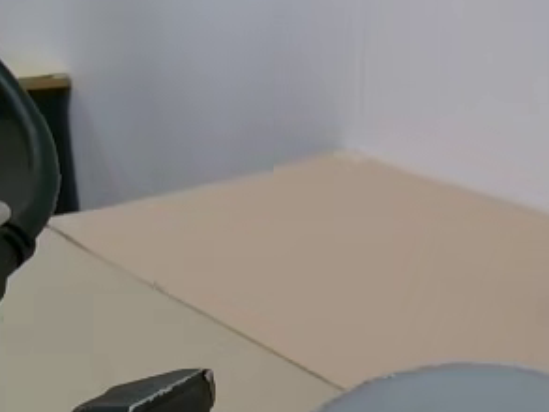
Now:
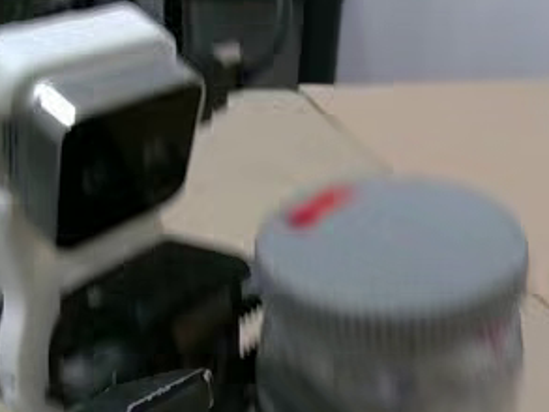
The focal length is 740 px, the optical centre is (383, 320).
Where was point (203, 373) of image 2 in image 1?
on the gripper
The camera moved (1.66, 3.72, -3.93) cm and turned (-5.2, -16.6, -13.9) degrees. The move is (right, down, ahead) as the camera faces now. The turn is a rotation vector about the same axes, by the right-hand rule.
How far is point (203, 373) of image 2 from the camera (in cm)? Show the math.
Match in image 1: it moves with the camera, so can't triangulate
Depth ≈ 10.1 cm
